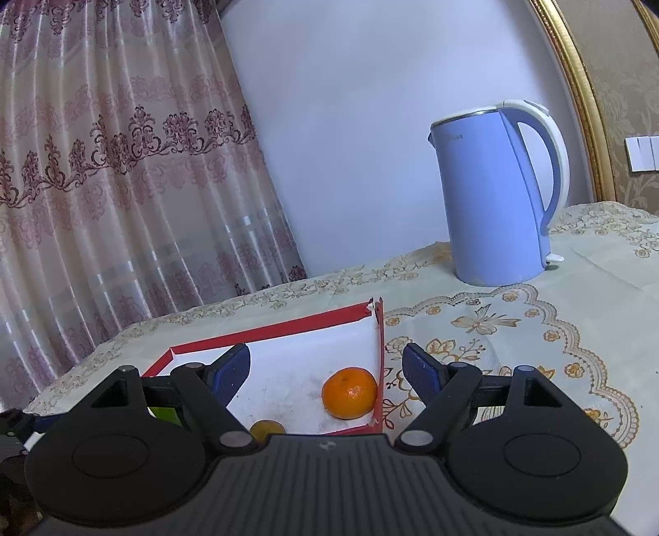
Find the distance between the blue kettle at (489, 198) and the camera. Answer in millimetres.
Maybe 339 mm.
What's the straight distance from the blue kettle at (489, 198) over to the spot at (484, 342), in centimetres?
Around 18.3 cm.
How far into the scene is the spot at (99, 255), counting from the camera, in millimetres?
I'd say 855 mm.
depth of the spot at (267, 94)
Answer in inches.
It's roughly 46.0 in from the lens.
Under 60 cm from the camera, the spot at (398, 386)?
yep
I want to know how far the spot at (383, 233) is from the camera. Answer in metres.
1.149 m from the camera.
